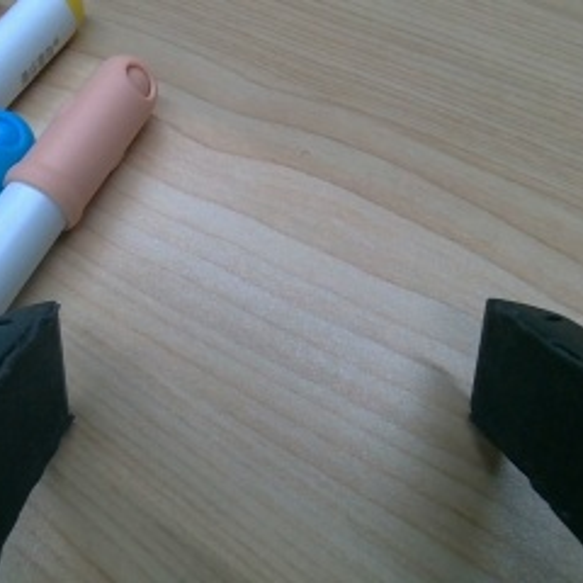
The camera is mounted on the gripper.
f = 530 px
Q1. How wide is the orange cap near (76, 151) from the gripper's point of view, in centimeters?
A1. Approx. 1.6 cm

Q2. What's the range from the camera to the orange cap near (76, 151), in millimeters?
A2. Approx. 112 mm

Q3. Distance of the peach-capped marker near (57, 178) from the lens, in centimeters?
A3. Approx. 10.8 cm

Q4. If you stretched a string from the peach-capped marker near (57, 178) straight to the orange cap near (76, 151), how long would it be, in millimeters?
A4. Approx. 8 mm

